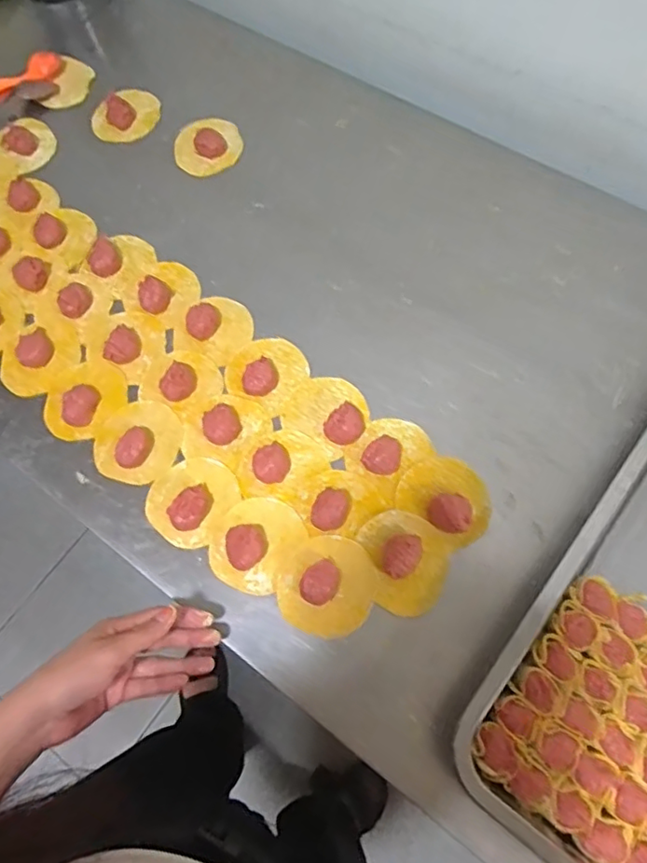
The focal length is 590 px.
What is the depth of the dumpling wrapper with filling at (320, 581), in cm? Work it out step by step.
Opposite edges: (326, 534), (326, 639)
Physical span ≈ 8.9 cm
Span in the image = 639 - 534 = 105 px
Depth = focal length × physical span / span in the image = 590 × 8.9 / 105 = 50.0 cm
